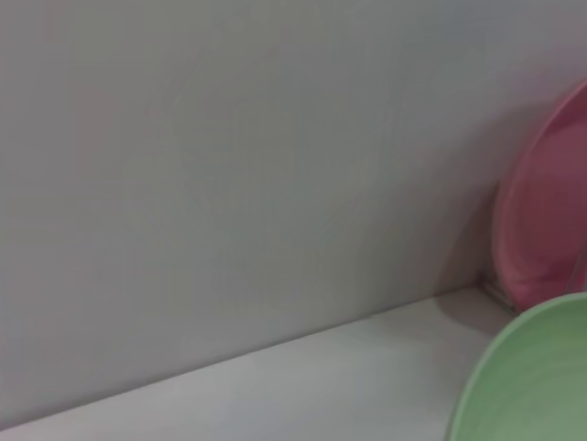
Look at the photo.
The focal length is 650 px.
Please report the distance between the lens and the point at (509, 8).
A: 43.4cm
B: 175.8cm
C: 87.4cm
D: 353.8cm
A: 43.4cm
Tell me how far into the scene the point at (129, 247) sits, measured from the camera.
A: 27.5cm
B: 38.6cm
B: 38.6cm
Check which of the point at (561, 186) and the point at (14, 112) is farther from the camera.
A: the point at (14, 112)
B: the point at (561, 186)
B: the point at (561, 186)
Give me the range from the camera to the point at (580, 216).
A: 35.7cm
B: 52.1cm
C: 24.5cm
B: 52.1cm
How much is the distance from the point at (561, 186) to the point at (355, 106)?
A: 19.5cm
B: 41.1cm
A: 19.5cm
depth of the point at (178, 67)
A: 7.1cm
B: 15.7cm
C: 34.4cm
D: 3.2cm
C: 34.4cm
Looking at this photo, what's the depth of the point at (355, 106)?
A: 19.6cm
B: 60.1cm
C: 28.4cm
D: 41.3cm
D: 41.3cm
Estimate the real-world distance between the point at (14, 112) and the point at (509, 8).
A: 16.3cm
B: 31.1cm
B: 31.1cm
